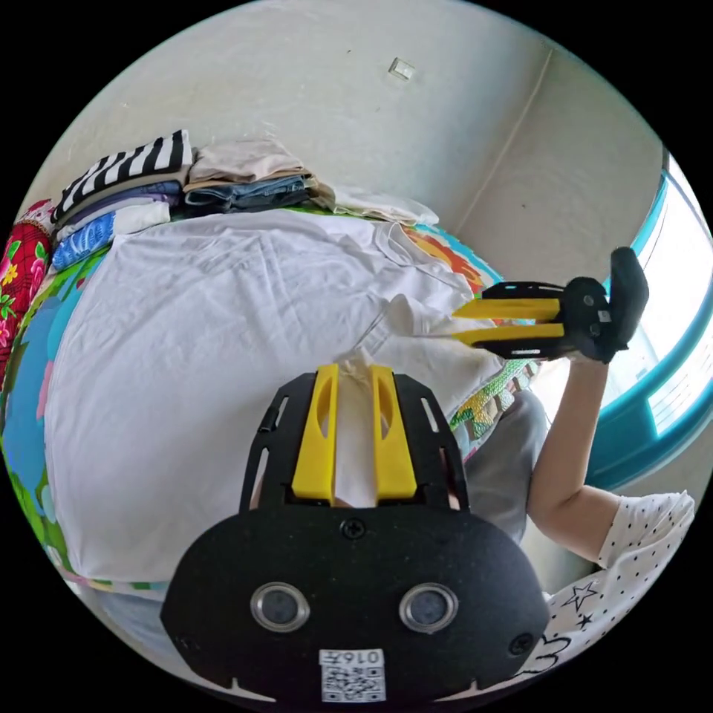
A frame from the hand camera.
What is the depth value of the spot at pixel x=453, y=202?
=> 53.0 in
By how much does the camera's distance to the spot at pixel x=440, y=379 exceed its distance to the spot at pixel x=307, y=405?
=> 7.1 in
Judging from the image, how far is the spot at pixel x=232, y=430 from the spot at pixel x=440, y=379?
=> 10.2 in
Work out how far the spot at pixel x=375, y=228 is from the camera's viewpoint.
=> 19.6 in
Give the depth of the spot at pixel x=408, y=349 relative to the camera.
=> 11.3 in
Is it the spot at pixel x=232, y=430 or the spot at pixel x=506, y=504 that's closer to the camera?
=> the spot at pixel x=232, y=430
